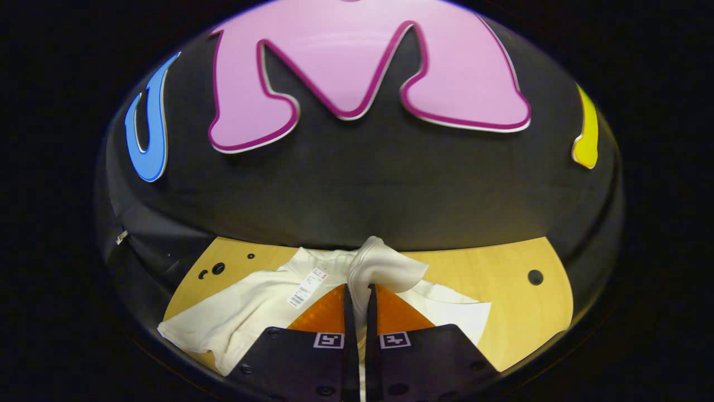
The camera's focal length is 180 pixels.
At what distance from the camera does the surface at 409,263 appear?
18.4 centimetres
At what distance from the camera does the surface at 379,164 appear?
19.4 centimetres
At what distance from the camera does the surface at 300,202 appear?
25.7 centimetres
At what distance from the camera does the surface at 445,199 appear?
23.5 centimetres
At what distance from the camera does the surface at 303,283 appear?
32.8 centimetres
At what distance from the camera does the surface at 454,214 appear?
26.3 centimetres
